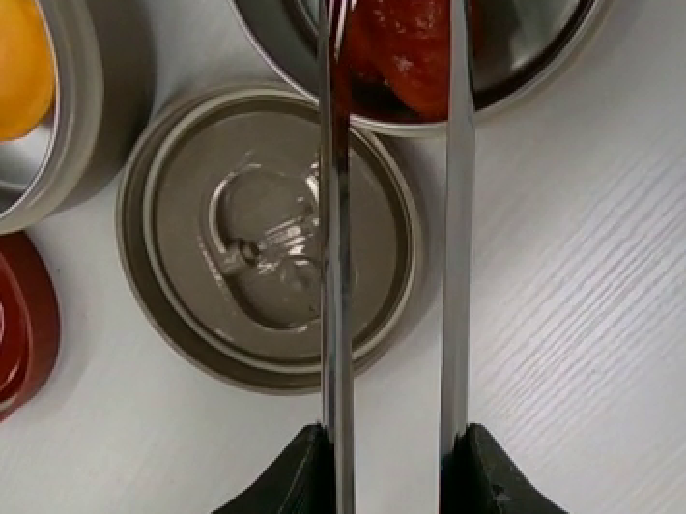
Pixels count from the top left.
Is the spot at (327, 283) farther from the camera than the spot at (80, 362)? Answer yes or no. No
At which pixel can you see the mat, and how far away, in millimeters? I can't see the mat here.
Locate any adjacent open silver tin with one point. (107, 60)
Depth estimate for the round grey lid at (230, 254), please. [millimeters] 294 millimetres from the camera.
